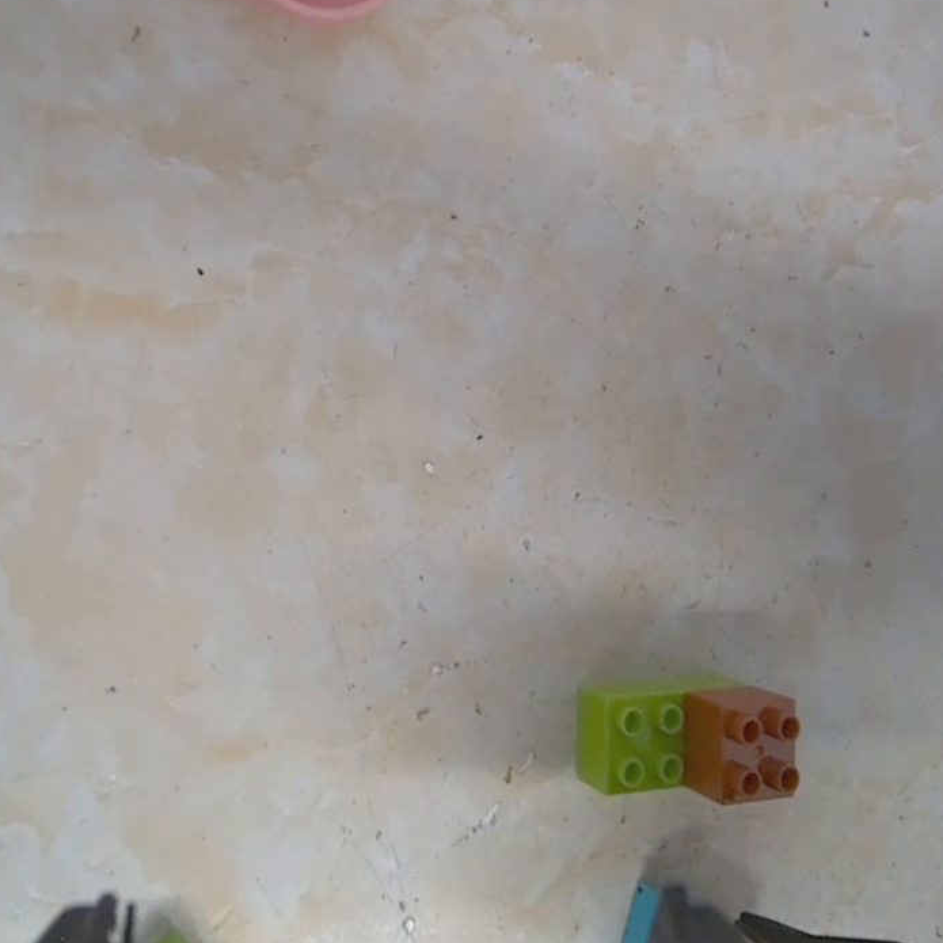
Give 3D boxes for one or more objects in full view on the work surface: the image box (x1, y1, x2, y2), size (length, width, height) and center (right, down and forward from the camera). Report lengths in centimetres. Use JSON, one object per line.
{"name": "brown toy block", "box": [684, 687, 799, 805], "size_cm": [3.2, 2.9, 4.1], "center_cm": [8.3, 8.3, 33.9]}
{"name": "green toy block", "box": [577, 673, 735, 795], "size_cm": [4.6, 3.3, 2.2], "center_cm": [5.9, 8.2, 33.7]}

